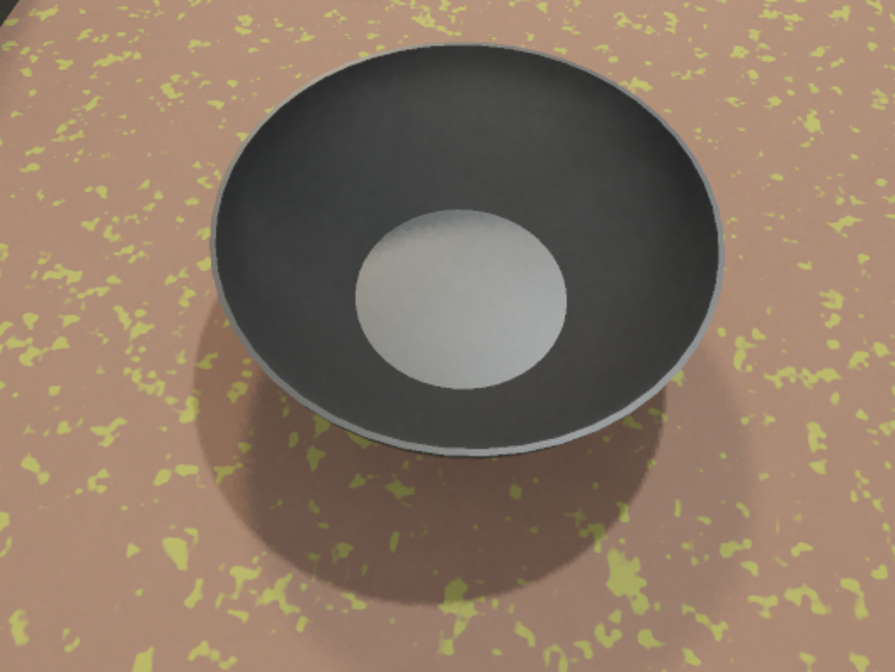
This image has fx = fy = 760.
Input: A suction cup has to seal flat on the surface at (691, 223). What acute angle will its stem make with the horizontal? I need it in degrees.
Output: 26 deg.
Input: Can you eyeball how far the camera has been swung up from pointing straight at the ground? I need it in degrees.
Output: 29 deg.
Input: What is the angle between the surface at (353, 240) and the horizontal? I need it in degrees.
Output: 38 deg.
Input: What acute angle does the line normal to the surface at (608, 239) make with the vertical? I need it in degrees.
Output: 42 deg.
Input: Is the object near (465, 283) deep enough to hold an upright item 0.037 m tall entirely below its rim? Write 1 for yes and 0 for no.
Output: 1
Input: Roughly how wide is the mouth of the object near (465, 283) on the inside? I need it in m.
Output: 0.178 m.
